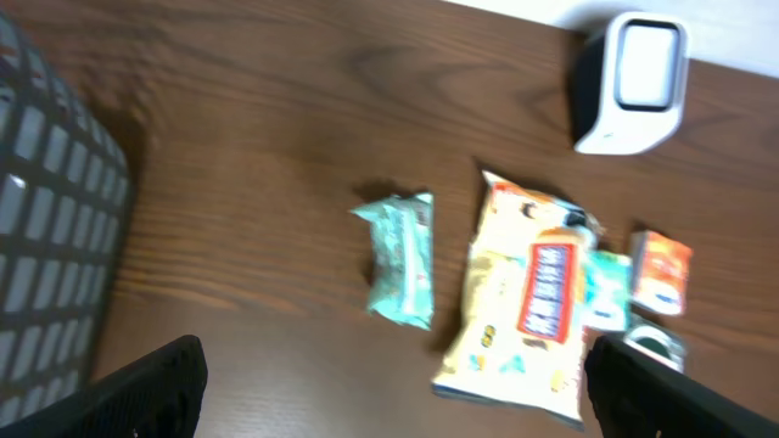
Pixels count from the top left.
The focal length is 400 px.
[request] Which way is the basket at (x=50, y=243) from the gripper, left or right?
[reply] left
[request] What is the depth value of the basket at (x=50, y=243)? Answer in inches.
[reply] 8.3 inches
